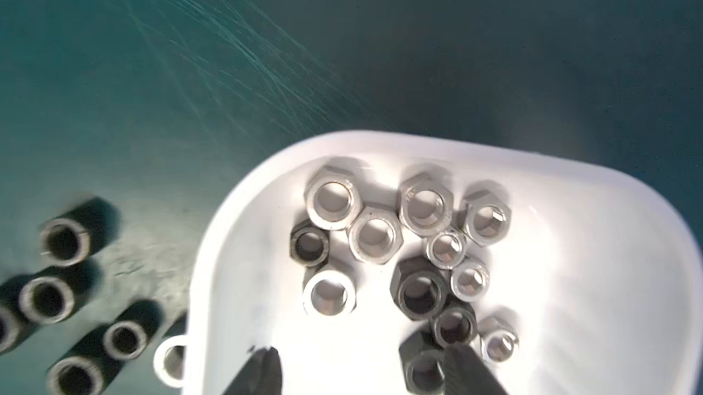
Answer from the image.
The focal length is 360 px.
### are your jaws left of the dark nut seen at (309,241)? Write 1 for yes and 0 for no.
0

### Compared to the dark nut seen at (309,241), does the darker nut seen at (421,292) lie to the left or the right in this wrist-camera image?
Right.

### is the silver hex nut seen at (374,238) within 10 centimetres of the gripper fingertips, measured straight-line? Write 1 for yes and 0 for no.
1

